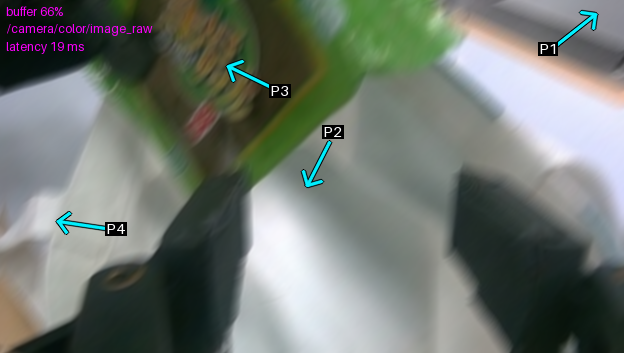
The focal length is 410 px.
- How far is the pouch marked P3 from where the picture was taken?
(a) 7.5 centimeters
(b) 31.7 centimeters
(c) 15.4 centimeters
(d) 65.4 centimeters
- c
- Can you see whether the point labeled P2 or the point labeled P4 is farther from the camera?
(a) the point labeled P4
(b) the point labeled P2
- b
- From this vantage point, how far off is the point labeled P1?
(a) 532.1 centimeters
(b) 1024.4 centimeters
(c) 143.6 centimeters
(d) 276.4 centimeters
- c
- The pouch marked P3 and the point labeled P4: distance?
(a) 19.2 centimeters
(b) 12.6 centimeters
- b
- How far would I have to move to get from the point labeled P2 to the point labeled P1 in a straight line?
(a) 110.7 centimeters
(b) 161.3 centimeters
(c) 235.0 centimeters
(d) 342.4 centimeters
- b
